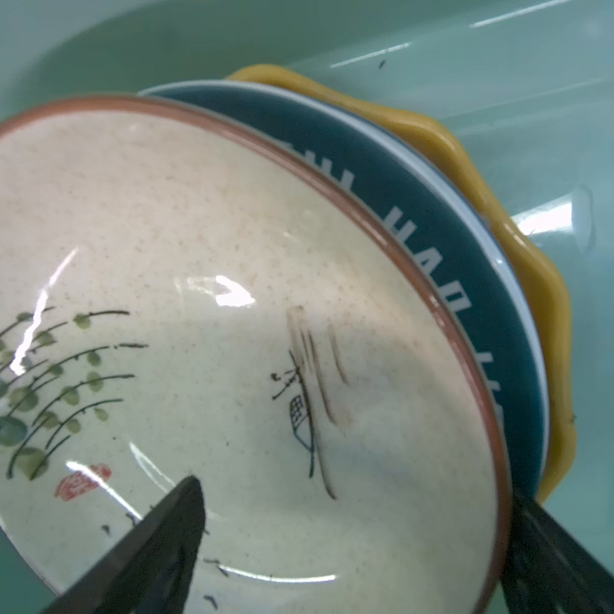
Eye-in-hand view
Operator: left or right of the gripper, the cream brush-marked plate located at (x=198, y=320)?
Robot: Confirmed: left.
Operator: Is the yellow scalloped plate located at (x=533, y=276) sitting left or right of the fingertips?
Robot: Right!
Operator: What is the Euclidean distance from the gripper fingertips to the dark-rimmed plate located at (x=439, y=213)?
Robot: 75mm from the fingertips.
